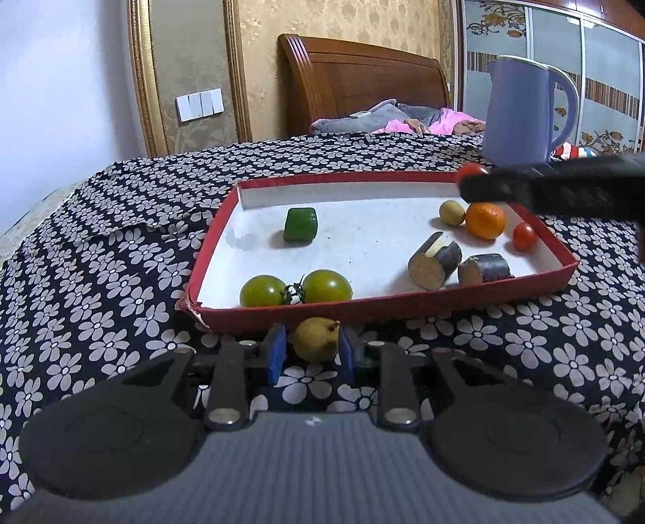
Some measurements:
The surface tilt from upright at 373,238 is 87 deg.
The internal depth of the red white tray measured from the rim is 0.031 m.
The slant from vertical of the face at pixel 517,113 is 7 deg.
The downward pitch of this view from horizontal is 37 deg.
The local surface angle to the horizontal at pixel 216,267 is 65 deg.
